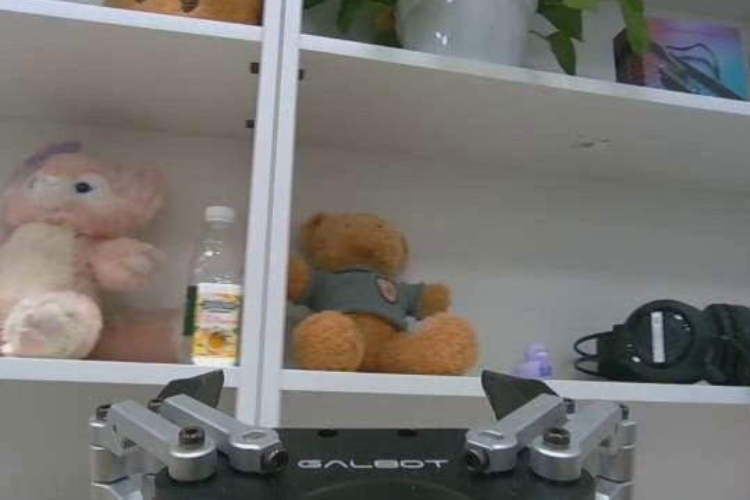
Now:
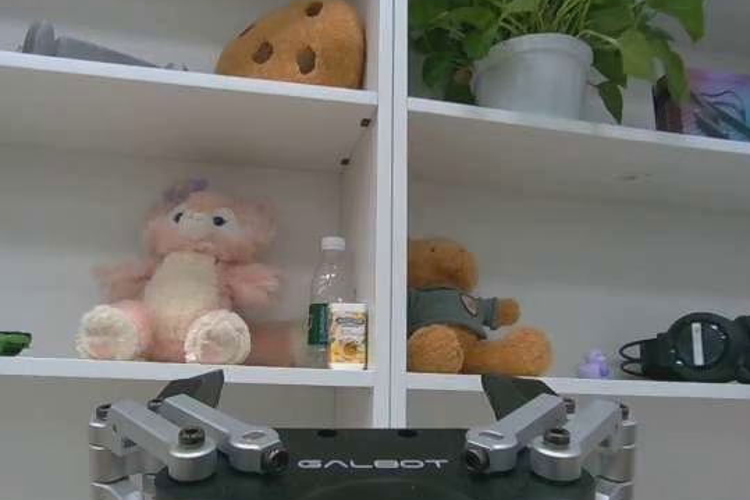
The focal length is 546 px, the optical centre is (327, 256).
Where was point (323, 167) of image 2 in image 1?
[228, 132]
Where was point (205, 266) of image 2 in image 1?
[60, 241]
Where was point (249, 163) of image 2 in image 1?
[140, 126]
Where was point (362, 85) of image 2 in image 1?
[258, 27]
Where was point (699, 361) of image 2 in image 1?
[659, 357]
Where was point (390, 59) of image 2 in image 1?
out of view
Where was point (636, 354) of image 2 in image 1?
[592, 350]
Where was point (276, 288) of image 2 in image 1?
[144, 268]
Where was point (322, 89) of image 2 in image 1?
[191, 21]
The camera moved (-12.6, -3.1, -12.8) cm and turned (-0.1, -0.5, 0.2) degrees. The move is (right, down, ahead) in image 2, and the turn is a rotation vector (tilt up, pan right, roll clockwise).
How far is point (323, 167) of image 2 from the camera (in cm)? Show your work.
Match in image 1: (228, 132)
Lens distortion: small
Without the rotation = (228, 132) rotated by (0.1, 0.5, -0.2) degrees = (232, 132)
Parallax in x = 232 - 323 = -91 px
Pixels from centre = 232 - 327 = -95 px
Depth = (focal length · move right - pixels from centre · move ahead) / parallax = (546 · (-12.6) - (-95) · (-12.8)) / (-91) = (-6879.6 - 1216) / (-91) = -8095.6 / (-91) = 89.0 cm
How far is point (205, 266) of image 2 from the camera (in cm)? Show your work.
Match in image 1: (60, 241)
Lens distortion: small
Without the rotation = (60, 241) rotated by (0.1, 0.5, -0.2) degrees = (66, 241)
Parallax in x = 66 - 205 = -139 px
Pixels from centre = 66 - 327 = -261 px
Depth = (focal length · move right - pixels from centre · move ahead) / parallax = (546 · (-12.6) - (-261) · (-12.8)) / (-139) = (-6879.6 - 3340.8) / (-139) = -10220.4 / (-139) = 73.5 cm
